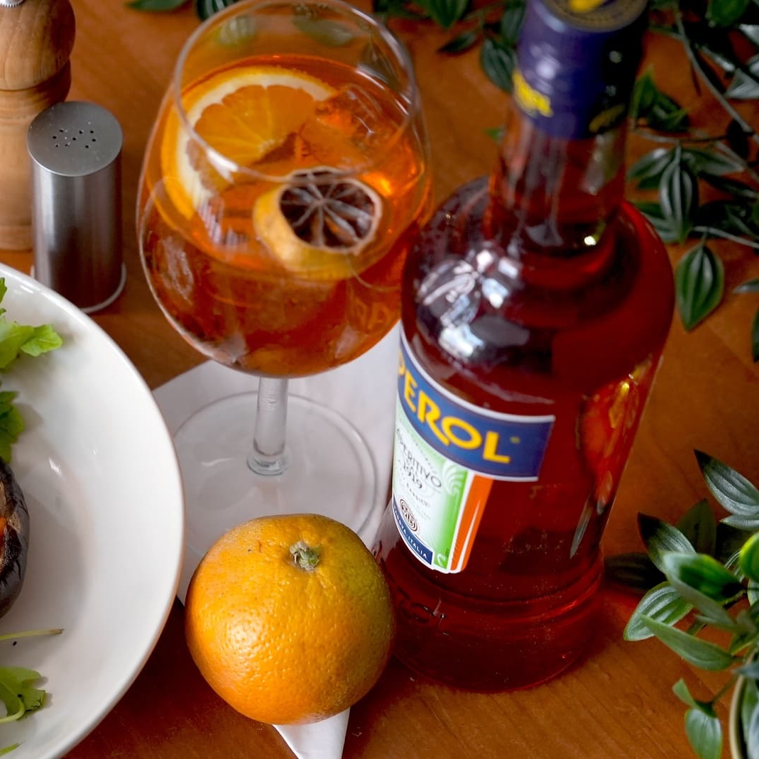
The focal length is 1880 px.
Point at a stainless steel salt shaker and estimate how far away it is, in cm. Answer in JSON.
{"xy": [78, 202], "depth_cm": 70.5}
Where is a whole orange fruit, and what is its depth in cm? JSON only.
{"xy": [288, 618], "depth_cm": 59.8}
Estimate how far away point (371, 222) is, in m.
0.571
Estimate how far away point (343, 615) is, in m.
0.601
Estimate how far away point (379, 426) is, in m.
0.727
